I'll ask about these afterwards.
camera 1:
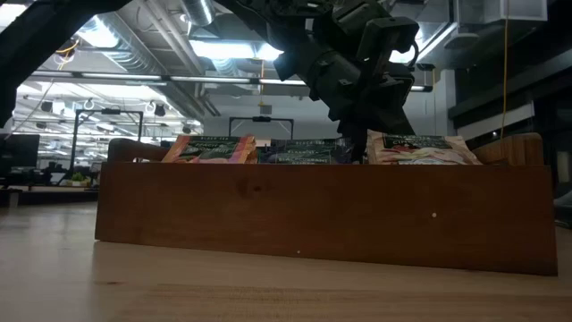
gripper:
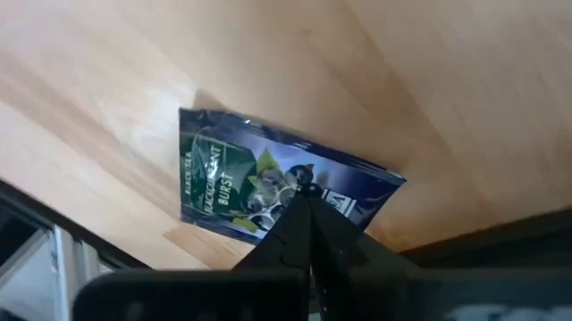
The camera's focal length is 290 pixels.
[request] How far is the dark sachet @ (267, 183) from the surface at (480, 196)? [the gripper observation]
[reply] 7.9 cm.
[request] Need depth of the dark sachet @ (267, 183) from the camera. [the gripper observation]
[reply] 11.1 cm.
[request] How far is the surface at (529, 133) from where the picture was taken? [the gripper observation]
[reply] 8.7 cm.
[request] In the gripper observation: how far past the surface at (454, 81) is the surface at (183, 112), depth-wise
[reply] 2.3 cm.
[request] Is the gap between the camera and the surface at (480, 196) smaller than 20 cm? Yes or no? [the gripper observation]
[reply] Yes.
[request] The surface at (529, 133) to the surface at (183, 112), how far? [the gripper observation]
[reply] 11.3 cm.
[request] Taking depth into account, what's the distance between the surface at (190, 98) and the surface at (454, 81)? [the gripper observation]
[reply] 8.3 cm.
